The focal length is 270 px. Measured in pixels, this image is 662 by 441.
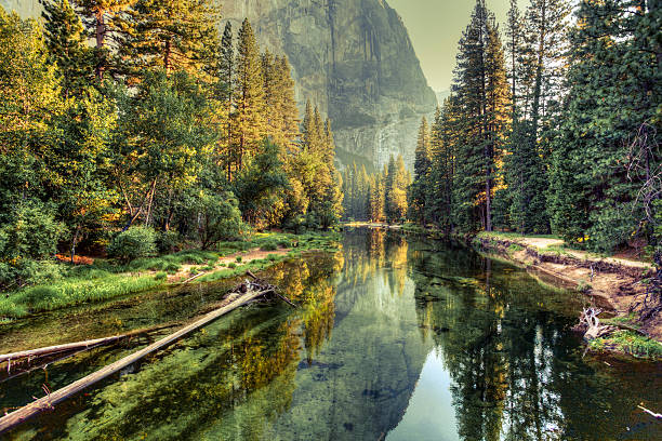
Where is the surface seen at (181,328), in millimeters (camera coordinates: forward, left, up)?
(7812, 4401, -3162)

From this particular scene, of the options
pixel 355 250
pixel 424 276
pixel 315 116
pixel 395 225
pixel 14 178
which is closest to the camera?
pixel 14 178

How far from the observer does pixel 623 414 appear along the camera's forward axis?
4.53 m

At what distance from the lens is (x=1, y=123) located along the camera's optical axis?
1009cm

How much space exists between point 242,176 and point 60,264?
1703cm

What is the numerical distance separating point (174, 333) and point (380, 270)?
13.3 meters

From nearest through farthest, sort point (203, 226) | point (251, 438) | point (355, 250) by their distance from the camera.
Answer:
point (251, 438) < point (203, 226) < point (355, 250)

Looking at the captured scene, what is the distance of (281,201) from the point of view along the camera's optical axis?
101 feet

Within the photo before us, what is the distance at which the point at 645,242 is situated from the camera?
13.2 m

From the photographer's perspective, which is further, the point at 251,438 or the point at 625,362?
the point at 625,362

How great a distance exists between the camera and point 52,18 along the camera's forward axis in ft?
54.3

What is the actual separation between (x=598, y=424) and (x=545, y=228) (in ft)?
82.3

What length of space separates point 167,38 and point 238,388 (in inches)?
966

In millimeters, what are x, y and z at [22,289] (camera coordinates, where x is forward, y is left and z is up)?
(9219, 10706, -2381)

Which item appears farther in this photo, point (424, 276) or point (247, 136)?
point (247, 136)

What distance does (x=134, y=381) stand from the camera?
18.2ft

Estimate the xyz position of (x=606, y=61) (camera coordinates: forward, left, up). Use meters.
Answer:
(8.21, -8.50, 4.93)

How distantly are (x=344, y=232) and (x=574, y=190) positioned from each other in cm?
3893

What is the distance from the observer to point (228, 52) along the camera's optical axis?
3092cm

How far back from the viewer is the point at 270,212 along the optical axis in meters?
33.2

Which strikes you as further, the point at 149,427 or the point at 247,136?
the point at 247,136

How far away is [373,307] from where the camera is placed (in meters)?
11.2

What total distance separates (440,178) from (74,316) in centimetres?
4624
